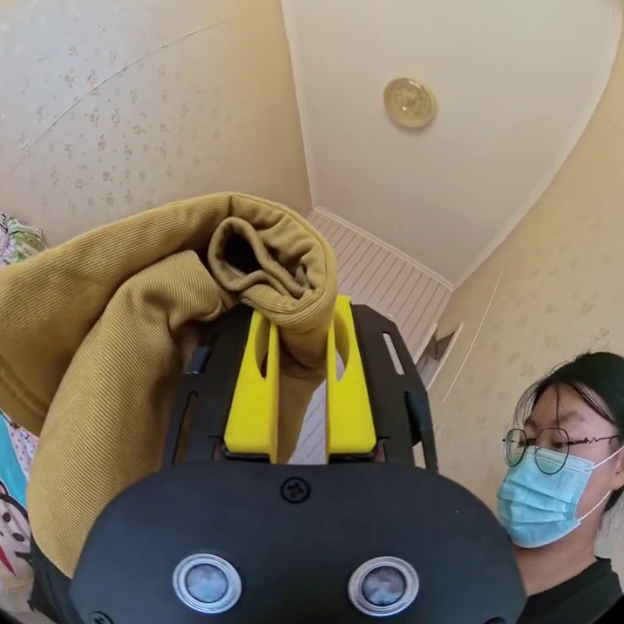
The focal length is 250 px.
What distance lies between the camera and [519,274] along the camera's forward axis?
1041 millimetres

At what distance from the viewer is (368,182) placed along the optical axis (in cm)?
217.6

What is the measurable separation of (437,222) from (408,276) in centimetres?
83.5

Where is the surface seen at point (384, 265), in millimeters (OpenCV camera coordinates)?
(867, -547, 2808)

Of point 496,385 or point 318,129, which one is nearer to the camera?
point 496,385

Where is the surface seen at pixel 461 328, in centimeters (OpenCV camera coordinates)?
(108.6, 12.6, 159.8)

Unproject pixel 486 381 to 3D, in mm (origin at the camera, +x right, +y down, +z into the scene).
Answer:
(723, 293, 850)

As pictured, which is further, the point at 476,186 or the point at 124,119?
the point at 476,186

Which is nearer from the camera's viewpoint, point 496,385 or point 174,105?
point 496,385

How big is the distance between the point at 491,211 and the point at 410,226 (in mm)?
897

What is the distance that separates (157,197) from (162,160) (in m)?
0.256

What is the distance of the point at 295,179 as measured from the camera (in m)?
2.486

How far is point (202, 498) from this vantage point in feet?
0.147

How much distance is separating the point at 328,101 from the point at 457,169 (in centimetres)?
119.2

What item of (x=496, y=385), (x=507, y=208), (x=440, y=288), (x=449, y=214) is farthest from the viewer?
(x=440, y=288)

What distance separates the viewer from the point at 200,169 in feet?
4.899

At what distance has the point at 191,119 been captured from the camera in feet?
3.855

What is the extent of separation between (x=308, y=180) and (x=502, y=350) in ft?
8.685

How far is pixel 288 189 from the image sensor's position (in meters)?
2.496

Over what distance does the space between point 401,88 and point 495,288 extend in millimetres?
1464

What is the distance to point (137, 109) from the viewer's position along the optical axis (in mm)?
857

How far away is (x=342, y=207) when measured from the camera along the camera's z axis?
2.815 meters

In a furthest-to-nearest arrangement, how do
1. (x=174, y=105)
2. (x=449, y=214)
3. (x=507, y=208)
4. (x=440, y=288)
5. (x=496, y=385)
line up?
(x=440, y=288) > (x=449, y=214) > (x=507, y=208) > (x=174, y=105) > (x=496, y=385)
